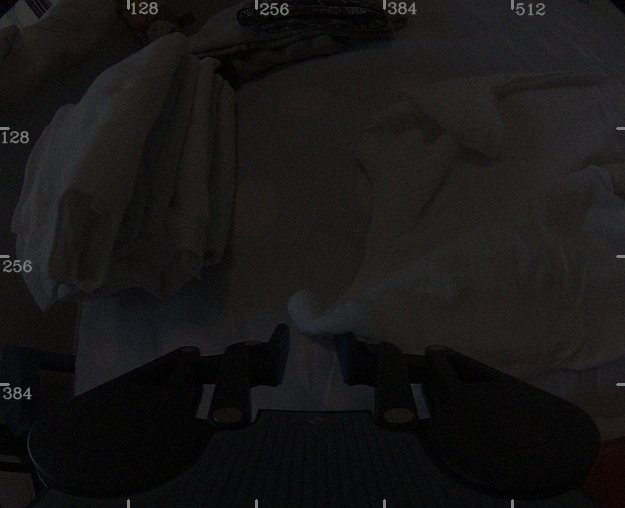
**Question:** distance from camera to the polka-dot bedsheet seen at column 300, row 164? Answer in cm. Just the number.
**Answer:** 32.4

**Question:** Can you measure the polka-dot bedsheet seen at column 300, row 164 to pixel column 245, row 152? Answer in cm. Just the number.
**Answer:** 8.6

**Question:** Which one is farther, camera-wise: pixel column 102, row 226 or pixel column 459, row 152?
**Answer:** pixel column 459, row 152

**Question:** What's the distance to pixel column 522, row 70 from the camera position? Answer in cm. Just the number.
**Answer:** 30.6

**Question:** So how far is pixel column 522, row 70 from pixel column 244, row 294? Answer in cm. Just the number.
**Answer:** 53.6

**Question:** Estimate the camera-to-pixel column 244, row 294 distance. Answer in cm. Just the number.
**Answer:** 28.1

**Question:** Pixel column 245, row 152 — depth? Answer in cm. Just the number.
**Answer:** 35.5

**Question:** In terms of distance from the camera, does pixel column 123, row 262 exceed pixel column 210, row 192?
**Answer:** No

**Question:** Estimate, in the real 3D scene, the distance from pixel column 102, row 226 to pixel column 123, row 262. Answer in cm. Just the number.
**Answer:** 9.7

